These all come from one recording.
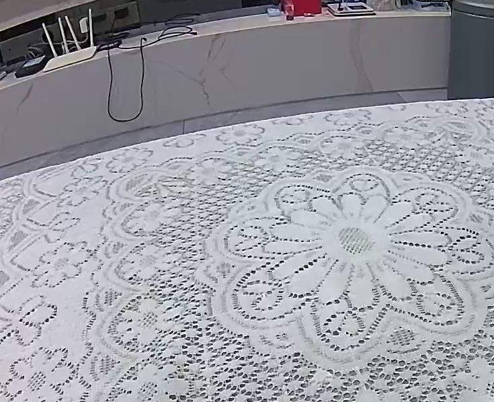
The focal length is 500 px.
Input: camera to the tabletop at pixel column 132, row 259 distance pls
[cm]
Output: 43.7
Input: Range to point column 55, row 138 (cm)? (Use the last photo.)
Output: 182.3
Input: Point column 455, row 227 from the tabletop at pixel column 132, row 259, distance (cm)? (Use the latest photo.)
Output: 28.5
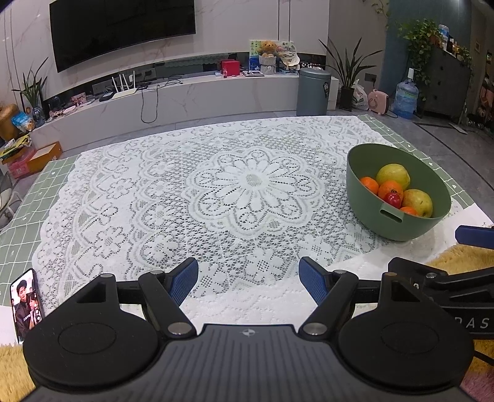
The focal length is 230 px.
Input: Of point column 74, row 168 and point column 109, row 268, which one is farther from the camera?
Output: point column 74, row 168
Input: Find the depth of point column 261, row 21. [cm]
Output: 146.5
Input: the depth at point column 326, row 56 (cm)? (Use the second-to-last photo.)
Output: 176.9
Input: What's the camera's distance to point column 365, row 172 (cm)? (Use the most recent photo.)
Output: 38.5
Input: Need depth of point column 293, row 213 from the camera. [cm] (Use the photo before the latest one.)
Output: 46.1
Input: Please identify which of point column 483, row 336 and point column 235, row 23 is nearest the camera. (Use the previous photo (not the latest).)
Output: point column 483, row 336
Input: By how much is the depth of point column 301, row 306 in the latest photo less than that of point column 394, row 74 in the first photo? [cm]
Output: 156.1
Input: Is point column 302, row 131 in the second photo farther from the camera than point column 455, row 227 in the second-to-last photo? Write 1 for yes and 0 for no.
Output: 1
